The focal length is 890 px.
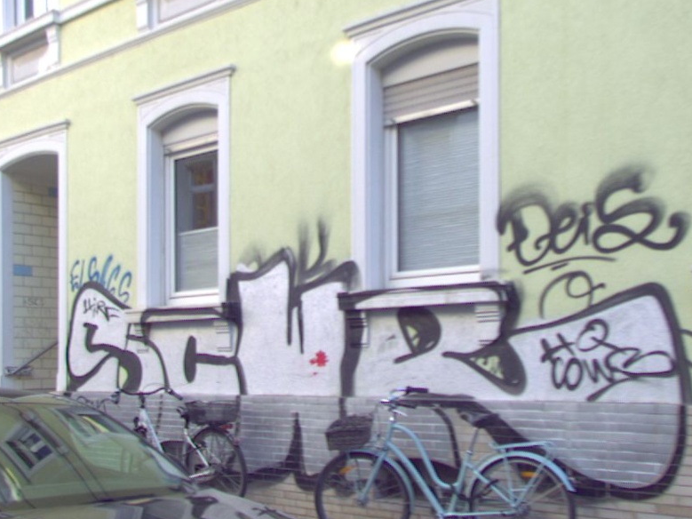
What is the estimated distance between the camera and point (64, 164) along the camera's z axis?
961 cm

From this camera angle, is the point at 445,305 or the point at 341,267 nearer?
the point at 445,305

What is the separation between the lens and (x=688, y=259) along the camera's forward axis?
17.6 ft

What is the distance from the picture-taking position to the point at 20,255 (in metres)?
10.6

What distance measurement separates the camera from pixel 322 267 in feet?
23.5

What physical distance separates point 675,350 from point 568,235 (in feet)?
3.29

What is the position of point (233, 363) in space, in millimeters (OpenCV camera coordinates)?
(-1000, 901, 7764)

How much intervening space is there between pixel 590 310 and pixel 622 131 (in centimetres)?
110

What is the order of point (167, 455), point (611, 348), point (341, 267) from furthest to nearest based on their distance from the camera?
1. point (341, 267)
2. point (611, 348)
3. point (167, 455)

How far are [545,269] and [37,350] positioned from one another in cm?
700

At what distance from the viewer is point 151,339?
8.49m

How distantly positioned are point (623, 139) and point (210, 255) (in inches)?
164

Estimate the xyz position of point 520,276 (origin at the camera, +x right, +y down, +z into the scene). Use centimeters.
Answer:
(117, 12, 605)

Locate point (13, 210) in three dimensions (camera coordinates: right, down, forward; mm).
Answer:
(-3974, -572, 10590)

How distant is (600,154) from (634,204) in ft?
1.29

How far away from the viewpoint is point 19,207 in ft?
35.0

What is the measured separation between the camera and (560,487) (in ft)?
18.4

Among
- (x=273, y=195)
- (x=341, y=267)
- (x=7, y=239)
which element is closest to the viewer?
(x=341, y=267)

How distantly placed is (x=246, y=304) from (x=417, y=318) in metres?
1.80

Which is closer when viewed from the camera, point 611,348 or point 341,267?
point 611,348

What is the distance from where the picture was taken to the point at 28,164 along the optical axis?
414 inches

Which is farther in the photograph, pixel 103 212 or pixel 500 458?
pixel 103 212

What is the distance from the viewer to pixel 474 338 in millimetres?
6212
